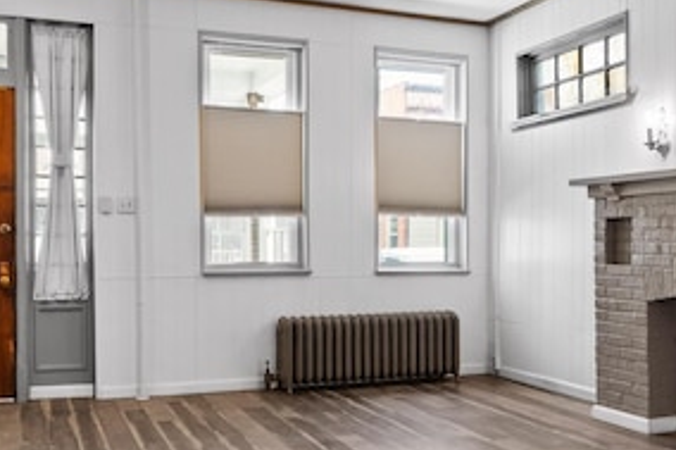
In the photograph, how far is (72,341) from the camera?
6195 millimetres

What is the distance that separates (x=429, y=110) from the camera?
7.57m

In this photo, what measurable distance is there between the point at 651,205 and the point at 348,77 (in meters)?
2.91

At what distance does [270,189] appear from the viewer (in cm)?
679

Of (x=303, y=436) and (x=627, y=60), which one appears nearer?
(x=303, y=436)

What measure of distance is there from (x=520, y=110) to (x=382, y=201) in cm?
147

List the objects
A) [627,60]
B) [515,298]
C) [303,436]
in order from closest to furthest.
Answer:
[303,436]
[627,60]
[515,298]

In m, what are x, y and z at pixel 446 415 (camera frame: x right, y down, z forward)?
(0.77, 1.37, 5.63)

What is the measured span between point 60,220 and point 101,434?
193 centimetres

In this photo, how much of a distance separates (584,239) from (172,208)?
3316 millimetres

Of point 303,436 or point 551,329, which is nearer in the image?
point 303,436

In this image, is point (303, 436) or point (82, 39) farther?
point (82, 39)

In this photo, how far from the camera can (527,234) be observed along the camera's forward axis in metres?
7.04

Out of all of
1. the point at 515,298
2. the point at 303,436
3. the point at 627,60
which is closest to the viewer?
the point at 303,436

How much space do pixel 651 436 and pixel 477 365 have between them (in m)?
2.49

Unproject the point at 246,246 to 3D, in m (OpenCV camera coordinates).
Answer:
(-0.81, 0.19, 6.85)

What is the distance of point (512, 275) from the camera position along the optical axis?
23.8ft

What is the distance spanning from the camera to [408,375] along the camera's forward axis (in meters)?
6.92

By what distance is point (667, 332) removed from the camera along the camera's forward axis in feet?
17.4

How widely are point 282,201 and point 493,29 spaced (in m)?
2.66

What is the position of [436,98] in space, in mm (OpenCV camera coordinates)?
(930, -1194, 7610)

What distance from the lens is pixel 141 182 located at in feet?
20.8

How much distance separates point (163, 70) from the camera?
645 cm
